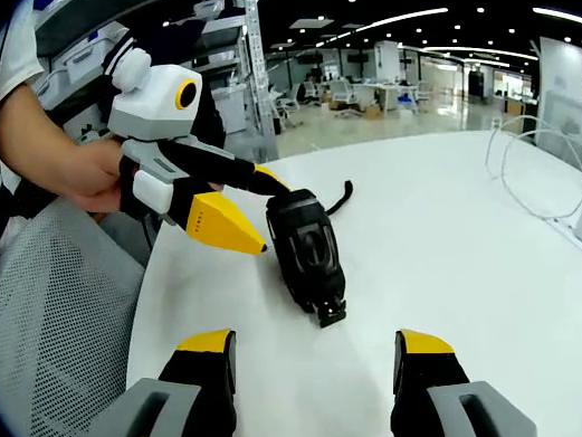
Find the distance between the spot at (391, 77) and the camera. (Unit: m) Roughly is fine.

4.53 m from the camera.

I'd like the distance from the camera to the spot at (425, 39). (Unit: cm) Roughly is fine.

I'd say 388 cm.

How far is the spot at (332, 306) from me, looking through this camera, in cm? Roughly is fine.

It's 18 cm away.

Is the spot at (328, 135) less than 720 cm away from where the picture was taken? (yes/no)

yes

